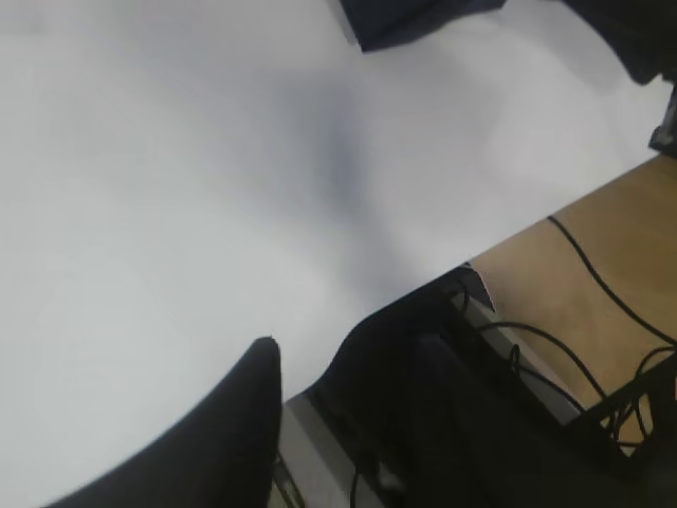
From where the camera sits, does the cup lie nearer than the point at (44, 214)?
The camera can't see the cup from here.
At which pixel can you see the wooden floor, and how far away, in cm?
(602, 254), 124.8 centimeters
Given 74 centimeters, is the point at (424, 162) nearer the camera than that?
Yes
Along the viewing direction, how far away is the point at (175, 341)? Answer in cm. Use a full sentence.
The point at (175, 341) sits 35.2 centimeters from the camera.
